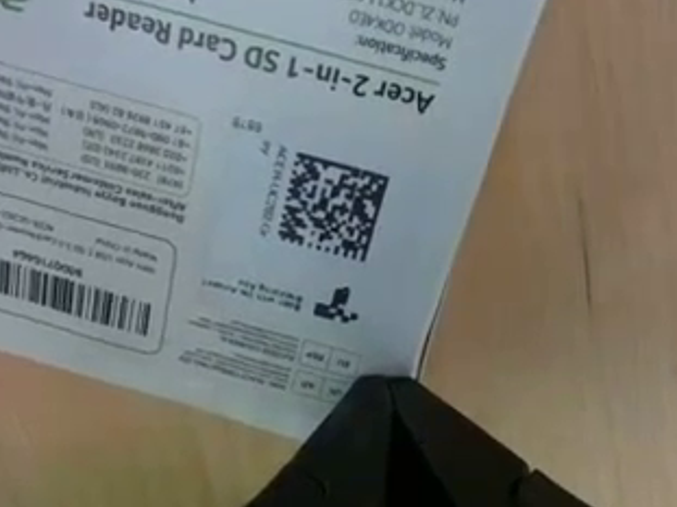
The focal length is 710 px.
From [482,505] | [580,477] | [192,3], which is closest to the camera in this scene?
[482,505]

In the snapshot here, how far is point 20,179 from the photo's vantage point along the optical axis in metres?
0.10

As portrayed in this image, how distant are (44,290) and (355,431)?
5.7cm

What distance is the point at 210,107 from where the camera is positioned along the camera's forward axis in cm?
9.6

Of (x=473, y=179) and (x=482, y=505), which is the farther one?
(x=473, y=179)

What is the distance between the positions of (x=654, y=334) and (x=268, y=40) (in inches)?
2.77

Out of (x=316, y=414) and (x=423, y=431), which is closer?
(x=423, y=431)

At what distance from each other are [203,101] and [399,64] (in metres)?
0.03

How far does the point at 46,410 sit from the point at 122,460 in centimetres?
1.8

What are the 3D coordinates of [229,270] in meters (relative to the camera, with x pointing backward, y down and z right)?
(-0.103, 0.003, -0.016)

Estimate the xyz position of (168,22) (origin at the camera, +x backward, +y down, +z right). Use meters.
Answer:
(-0.093, -0.030, -0.022)

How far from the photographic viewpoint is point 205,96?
0.10 m

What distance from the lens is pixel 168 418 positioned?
12.8 centimetres

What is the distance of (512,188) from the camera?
0.10 metres

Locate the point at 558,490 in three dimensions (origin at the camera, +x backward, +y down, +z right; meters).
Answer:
(-0.068, 0.023, 0.021)

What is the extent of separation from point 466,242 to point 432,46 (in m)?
0.03

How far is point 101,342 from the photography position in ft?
0.36

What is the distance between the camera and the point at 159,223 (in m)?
0.10

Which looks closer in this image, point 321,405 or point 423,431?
point 423,431

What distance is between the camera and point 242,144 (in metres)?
0.10

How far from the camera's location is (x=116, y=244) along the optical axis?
0.341ft

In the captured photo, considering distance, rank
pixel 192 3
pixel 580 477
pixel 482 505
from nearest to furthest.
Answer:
pixel 482 505, pixel 192 3, pixel 580 477
